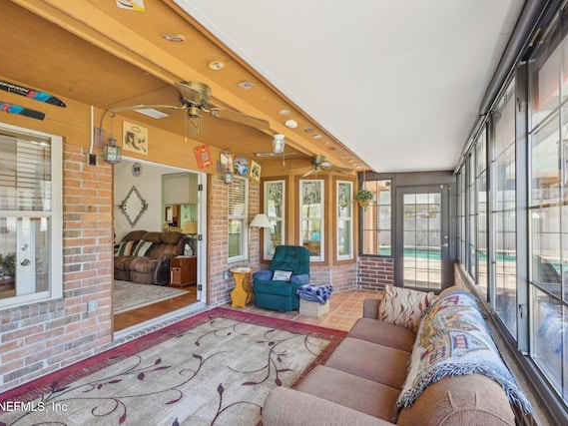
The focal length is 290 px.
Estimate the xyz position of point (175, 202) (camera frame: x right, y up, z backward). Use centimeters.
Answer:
(-252, 25, -672)

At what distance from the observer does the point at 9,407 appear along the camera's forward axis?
6.63 ft

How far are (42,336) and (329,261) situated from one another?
4.19 m

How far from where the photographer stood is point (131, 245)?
253 inches

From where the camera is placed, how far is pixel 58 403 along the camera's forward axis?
2074 mm

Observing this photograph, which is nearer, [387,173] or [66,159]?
[66,159]

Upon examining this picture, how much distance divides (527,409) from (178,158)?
12.4 ft

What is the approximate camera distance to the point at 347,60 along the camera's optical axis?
1828mm

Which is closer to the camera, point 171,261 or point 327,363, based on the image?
point 327,363

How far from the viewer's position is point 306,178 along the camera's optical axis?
218 inches

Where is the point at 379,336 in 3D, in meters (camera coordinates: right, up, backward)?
(0.76, -0.99, -2.37)

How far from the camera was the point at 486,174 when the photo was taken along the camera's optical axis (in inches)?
100

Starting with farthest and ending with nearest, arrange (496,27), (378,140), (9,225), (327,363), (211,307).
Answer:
(211,307) → (378,140) → (9,225) → (327,363) → (496,27)

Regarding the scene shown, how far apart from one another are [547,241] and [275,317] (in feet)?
10.5

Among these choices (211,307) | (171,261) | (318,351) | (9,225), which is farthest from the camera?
(171,261)

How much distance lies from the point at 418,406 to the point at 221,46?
6.60 ft

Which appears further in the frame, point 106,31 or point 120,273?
point 120,273

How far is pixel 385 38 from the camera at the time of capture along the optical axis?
161 cm

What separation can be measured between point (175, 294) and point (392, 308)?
12.1ft

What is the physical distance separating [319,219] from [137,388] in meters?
3.93

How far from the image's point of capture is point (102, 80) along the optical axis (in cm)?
221

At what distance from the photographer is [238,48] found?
1.73m

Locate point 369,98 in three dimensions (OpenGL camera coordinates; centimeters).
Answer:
(69, 93, -239)
